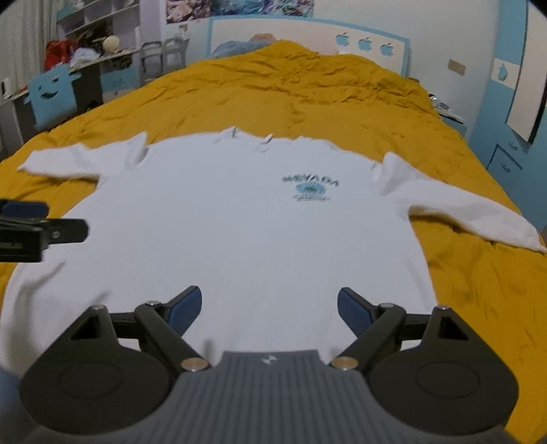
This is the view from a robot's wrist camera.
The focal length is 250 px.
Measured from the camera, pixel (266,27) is 1.458m away.
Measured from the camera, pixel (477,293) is 0.241m away.
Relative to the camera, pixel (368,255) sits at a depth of 0.273m.
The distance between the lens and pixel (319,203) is 0.365m.
